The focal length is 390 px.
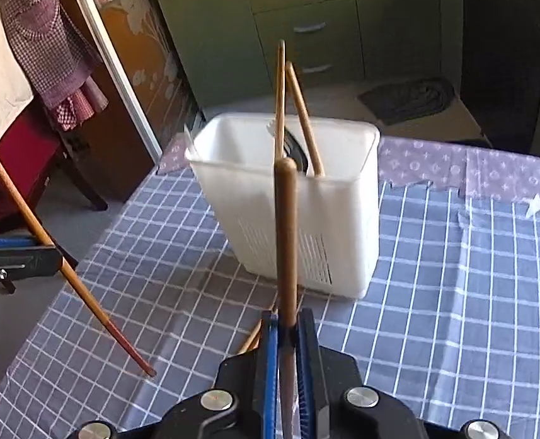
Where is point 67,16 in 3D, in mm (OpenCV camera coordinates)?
(-676, -676, 1036)

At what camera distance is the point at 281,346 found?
0.112 metres

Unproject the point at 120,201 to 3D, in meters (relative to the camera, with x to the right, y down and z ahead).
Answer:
(-0.710, -0.088, 1.747)

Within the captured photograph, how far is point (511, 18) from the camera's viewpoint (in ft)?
2.967

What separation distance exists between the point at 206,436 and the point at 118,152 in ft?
5.205

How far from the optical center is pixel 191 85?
1870mm

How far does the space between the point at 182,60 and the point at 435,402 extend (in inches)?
72.34

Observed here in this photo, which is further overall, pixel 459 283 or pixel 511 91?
pixel 511 91

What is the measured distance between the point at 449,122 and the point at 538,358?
5.091 feet

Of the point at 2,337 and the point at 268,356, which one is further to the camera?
the point at 2,337

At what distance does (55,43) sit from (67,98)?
0.797 ft

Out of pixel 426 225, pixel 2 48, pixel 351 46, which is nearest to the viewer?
pixel 426 225

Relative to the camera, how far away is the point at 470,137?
1492 millimetres

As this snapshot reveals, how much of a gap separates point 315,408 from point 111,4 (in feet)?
4.922

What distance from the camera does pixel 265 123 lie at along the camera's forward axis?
0.309 meters

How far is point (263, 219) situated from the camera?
1.016 ft

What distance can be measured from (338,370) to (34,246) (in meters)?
0.186

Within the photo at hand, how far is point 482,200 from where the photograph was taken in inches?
15.44

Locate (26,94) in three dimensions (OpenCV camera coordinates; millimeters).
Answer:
(-840, -432, 1098)

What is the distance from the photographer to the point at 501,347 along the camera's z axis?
0.922 ft

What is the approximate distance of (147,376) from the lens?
346 millimetres

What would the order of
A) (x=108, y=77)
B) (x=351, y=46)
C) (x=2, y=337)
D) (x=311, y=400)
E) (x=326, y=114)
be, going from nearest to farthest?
1. (x=311, y=400)
2. (x=108, y=77)
3. (x=2, y=337)
4. (x=351, y=46)
5. (x=326, y=114)

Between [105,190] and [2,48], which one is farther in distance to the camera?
[105,190]
